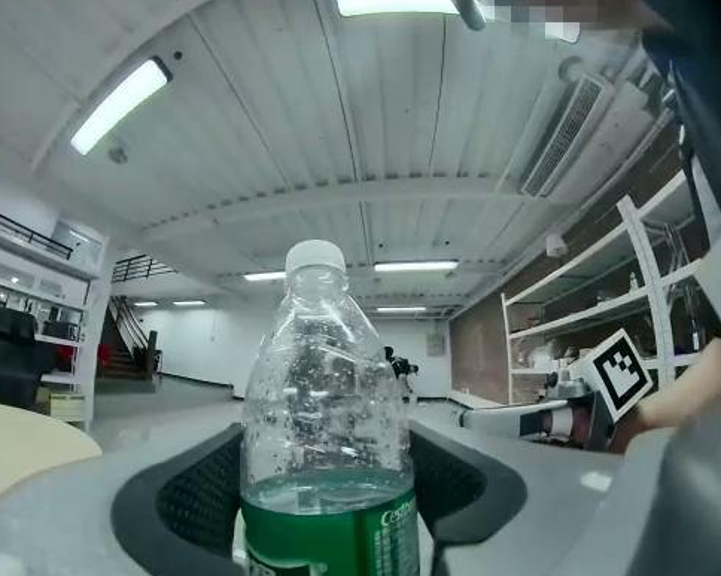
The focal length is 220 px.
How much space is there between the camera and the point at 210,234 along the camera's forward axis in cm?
295.4

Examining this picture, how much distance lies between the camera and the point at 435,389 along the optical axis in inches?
253.54

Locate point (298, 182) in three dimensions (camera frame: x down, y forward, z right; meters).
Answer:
(-1.147, 2.262, -0.627)

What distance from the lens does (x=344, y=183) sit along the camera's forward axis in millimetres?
2300

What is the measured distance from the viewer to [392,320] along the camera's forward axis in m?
6.88

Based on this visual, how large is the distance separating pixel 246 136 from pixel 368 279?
3663 millimetres

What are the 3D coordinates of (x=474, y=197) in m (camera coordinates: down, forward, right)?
(-0.935, 2.199, 1.174)

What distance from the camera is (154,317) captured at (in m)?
4.82

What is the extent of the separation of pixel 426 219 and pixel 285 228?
191.7 cm

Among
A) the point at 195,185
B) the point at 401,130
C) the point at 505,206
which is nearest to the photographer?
the point at 401,130

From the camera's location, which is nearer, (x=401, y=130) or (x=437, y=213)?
(x=401, y=130)

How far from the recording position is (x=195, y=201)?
2.28 metres

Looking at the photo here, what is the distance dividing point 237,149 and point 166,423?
368.2 centimetres

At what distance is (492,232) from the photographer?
3.15 meters

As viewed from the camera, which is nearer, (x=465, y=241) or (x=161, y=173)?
(x=161, y=173)

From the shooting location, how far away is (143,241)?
251.5 cm

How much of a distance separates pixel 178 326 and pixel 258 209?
489.4cm

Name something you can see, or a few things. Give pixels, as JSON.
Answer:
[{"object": "upright green-labelled water bottle", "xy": [326, 447]}]
